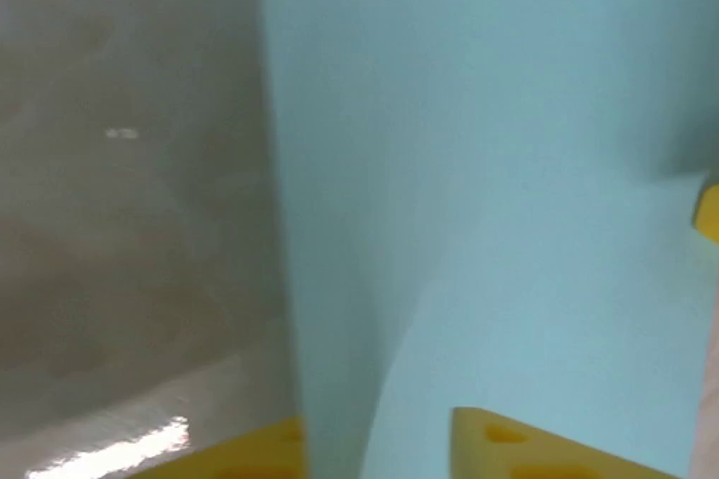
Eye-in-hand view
Operator: Which way and how far, horizontally and vertically, to line the fingers up with the teal paper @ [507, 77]?
Robot: Right by 2.2 cm / up by 4.8 cm
Operator: What advance is still needed to bring the fingertips level with the teal paper?
Robot: 5.3 cm
